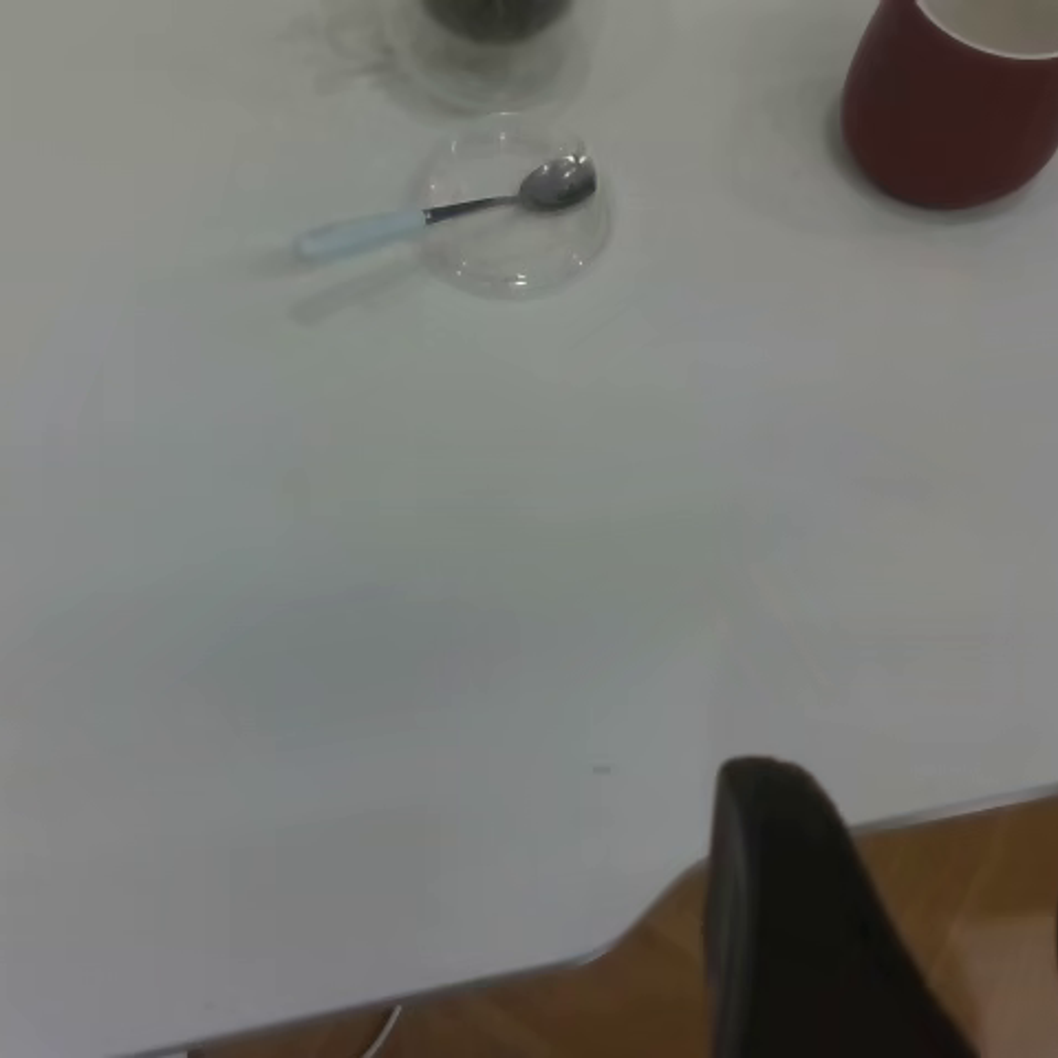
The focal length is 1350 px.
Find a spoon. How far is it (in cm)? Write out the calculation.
Location: (565, 181)
Edge pixels: (303, 259), (593, 174)
Size in the image = √((593 - 303)² + (259 - 174)²) = 302 px
Real size ≈ 12.9 cm
Distance = focal length · real size / size in the image = 1350 · 12.9 / 302 = 57.7 cm
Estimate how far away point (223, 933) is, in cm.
44.8
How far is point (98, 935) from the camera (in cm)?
44.7
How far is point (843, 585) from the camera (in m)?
0.502
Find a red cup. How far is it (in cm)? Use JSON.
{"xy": [962, 98], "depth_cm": 52.3}
